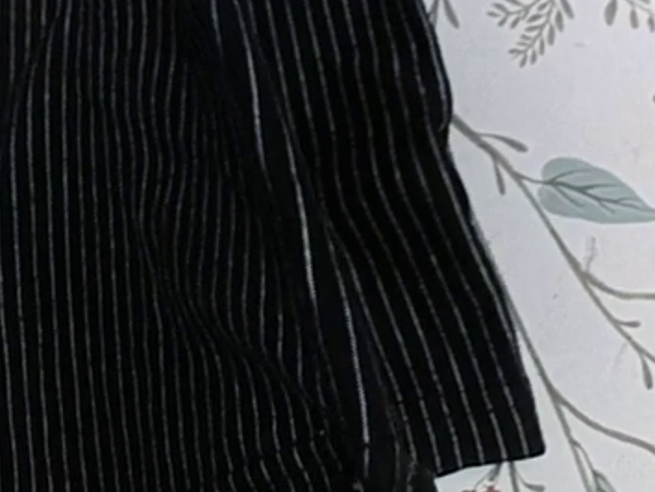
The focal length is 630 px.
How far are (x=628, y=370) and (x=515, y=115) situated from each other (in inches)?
2.67

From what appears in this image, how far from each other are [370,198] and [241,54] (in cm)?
4.9

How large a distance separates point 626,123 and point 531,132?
2.4 centimetres

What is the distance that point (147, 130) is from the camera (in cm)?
15.7

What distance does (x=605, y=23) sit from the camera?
144mm

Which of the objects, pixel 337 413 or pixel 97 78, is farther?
pixel 97 78

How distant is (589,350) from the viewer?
5.43 inches

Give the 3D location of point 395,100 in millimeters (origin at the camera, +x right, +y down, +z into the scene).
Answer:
(15, -33, 141)

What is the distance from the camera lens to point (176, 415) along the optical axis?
0.150 metres

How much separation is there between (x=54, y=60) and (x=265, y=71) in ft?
0.214

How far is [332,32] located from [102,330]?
9.5 cm

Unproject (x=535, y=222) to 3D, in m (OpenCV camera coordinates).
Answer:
(0.049, -0.005, 0.143)

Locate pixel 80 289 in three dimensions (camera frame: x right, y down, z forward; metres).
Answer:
(-0.064, 0.012, 0.157)

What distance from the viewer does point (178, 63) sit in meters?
0.157

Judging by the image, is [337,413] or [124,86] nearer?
[337,413]

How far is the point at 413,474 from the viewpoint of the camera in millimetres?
91

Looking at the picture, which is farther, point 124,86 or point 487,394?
point 124,86

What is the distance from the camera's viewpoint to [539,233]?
5.62 inches

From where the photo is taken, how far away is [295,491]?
0.142 meters

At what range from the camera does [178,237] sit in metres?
0.152

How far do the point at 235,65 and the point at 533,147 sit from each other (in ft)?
0.249
